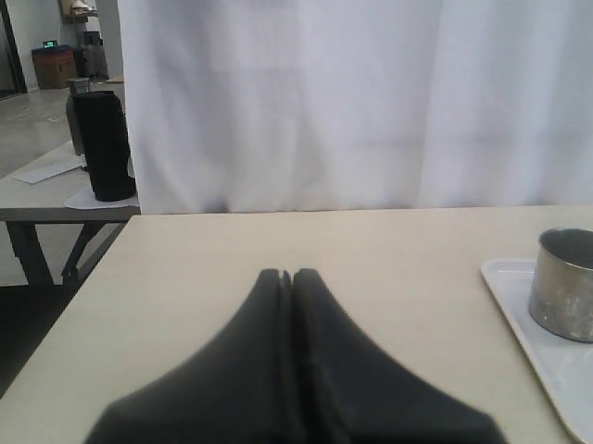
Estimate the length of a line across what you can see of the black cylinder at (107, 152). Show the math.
Actual span ≈ 17.8 cm
Endpoints: (94, 92), (119, 200)
Span in pixels = sqrt((119 - 94)^2 + (200 - 92)^2) = 111 px
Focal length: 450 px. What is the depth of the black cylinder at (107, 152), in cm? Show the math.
Depth = focal length * actual span / span in pixels = 450 * 17.8 / 111 = 72.2 cm
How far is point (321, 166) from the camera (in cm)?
65.7
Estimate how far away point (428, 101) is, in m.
0.618
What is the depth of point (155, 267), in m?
0.557
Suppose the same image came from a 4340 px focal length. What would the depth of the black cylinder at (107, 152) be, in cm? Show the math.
Depth = focal length * actual span / span in pixels = 4340 * 17.8 / 111 = 696.0 cm
